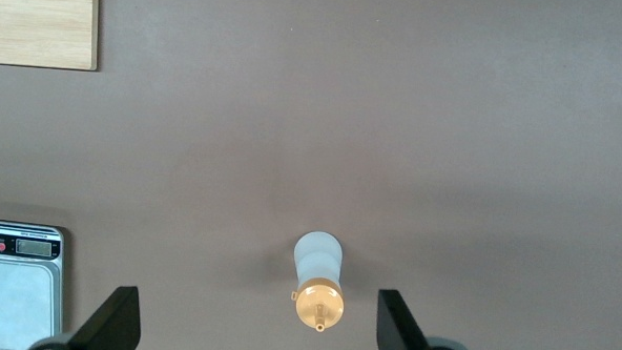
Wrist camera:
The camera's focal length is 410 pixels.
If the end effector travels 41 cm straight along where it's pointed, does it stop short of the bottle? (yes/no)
no

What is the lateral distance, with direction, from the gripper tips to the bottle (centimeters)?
4.7 to the right

